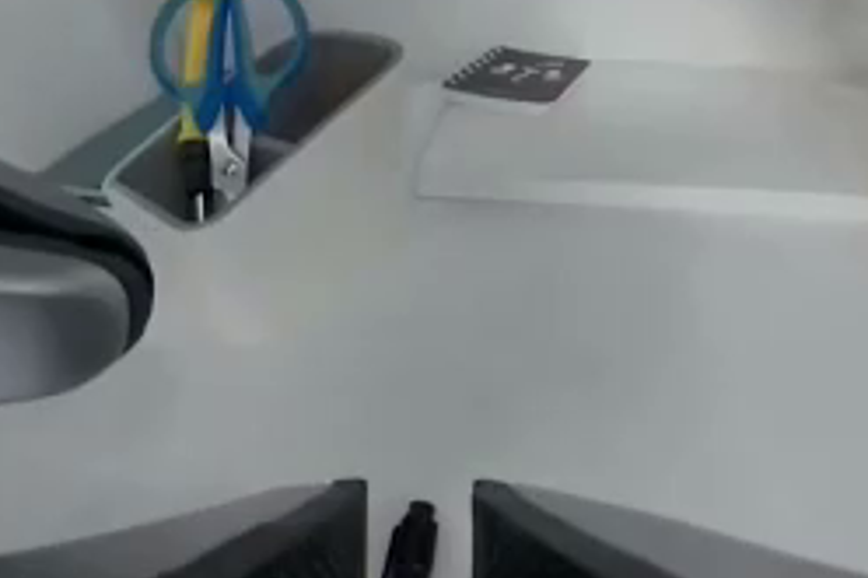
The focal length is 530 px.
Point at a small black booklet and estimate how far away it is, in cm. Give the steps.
Position in the image: (505, 75)
Edges: (461, 70), (573, 83)
Size in the image = sqrt((573 - 461)^2 + (83 - 70)^2) = 113 px
Real size: about 8.1 cm
Depth = focal length * real size / size in the image = 530 * 8.1 / 113 = 38.0 cm
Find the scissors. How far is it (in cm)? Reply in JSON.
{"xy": [218, 89], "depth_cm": 21.8}
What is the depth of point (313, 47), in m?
0.256
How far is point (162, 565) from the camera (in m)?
0.063
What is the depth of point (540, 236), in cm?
25.1
